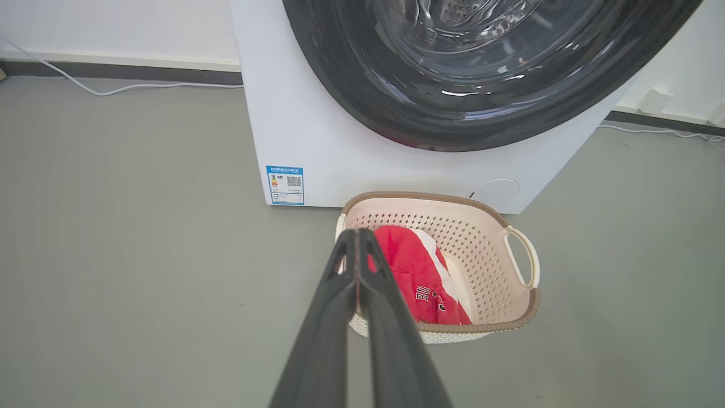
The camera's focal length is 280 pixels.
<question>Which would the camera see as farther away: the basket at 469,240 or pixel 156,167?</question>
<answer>Pixel 156,167 is further away.</answer>
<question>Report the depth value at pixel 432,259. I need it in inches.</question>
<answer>I'd estimate 19.8 inches.</answer>
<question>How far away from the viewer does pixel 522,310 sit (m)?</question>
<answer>I'd say 0.389 metres.</answer>
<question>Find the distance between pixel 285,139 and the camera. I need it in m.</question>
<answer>0.461 metres, roughly.</answer>
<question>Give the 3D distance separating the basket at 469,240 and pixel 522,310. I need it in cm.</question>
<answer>16.4 centimetres</answer>
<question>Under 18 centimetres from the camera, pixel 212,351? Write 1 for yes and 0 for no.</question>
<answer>0</answer>
